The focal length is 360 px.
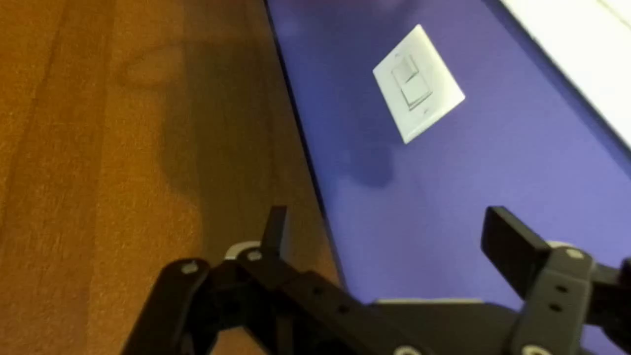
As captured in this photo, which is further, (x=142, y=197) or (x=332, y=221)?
(x=332, y=221)

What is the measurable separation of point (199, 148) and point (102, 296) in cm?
18.6

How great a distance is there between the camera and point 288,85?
0.583 metres

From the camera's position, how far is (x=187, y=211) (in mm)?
352

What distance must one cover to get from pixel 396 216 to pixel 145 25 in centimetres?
39.2

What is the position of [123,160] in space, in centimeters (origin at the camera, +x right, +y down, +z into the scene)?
(-18.2, -1.8, 34.1)

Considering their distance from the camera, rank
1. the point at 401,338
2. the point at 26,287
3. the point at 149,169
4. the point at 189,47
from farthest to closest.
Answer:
the point at 189,47, the point at 149,169, the point at 26,287, the point at 401,338

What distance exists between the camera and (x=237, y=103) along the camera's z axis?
0.491 meters

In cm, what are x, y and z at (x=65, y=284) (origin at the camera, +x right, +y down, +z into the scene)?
(-18.0, 7.5, 25.9)

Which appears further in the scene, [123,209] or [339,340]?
[123,209]

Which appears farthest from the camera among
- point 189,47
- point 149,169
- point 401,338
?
point 189,47

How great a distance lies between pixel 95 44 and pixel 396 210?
376 mm

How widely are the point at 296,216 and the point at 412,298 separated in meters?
0.162

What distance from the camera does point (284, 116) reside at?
53.9 centimetres

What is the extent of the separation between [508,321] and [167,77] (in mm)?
445

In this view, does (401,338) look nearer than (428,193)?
Yes

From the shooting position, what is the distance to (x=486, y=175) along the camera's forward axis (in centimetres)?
32.1

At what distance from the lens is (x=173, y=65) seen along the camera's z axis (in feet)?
1.492

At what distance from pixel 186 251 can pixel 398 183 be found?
22.7 cm

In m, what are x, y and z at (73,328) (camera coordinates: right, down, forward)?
(-0.166, 0.101, 0.247)

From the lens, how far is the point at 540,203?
0.937 ft

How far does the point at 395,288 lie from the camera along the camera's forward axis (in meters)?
0.386

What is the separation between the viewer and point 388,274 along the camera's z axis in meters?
0.394
